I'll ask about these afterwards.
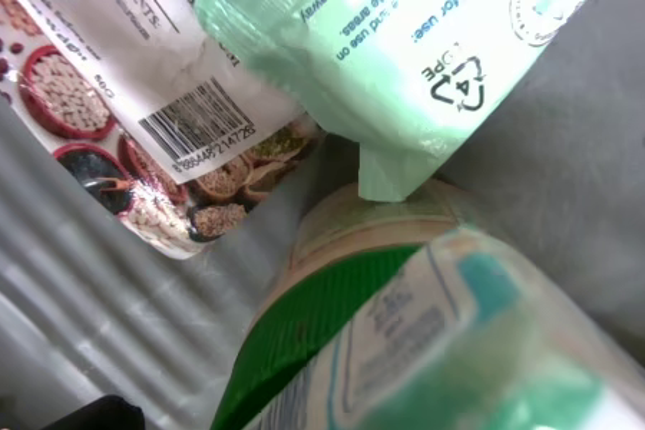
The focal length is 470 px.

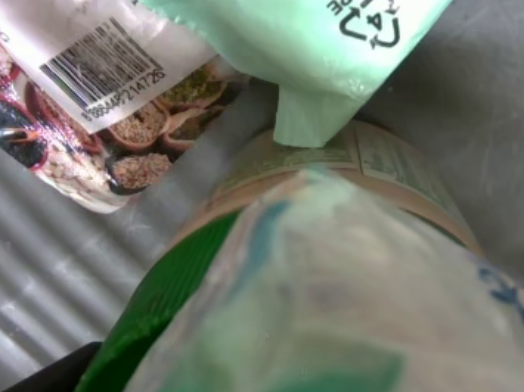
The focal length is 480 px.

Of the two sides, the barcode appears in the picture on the left.
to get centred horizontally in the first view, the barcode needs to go right.
